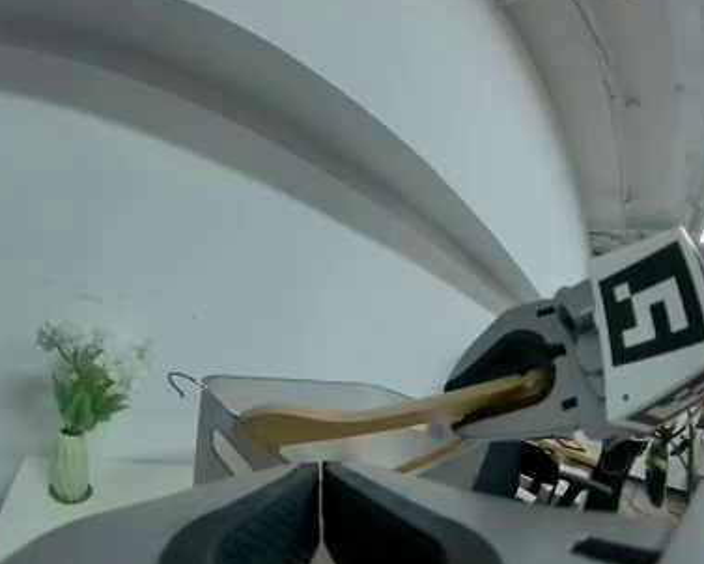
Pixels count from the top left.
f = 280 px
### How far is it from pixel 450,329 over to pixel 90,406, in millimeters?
Just about 1082 mm.

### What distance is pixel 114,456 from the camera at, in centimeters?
Maybe 33 cm.

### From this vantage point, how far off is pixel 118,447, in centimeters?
Pixel 118,447 sits about 33 cm away.

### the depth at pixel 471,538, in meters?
I'd say 0.05 m.

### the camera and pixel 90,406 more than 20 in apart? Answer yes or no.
no

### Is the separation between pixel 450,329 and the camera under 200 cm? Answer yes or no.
yes

